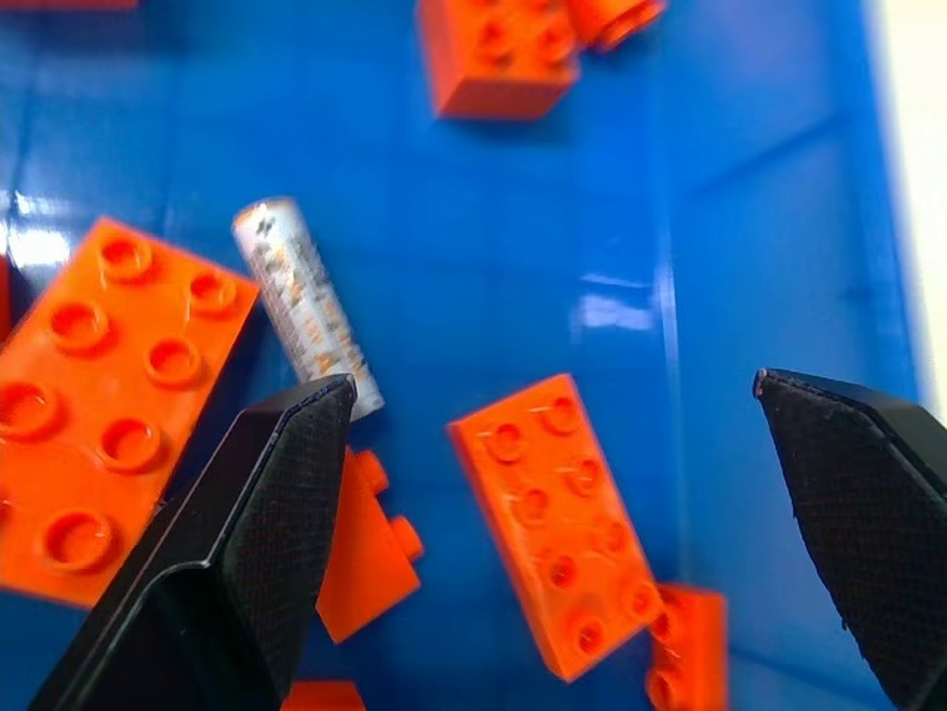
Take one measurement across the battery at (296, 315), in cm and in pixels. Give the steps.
True size ≈ 1.3 cm
Opposite edges: (274, 325), (336, 298)
Size in the image = √((336 - 274)² + (325 - 298)²) = 68 px
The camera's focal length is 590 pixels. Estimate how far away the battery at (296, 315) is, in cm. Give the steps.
Distance from the camera = focal length · true size / size in the image = 590 · 1.3 / 68 = 11.3 cm
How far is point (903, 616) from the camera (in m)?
0.068
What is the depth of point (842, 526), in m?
0.079
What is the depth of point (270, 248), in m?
0.115
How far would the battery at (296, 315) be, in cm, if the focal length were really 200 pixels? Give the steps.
Distance from the camera = focal length · true size / size in the image = 200 · 1.3 / 68 = 3.8 cm
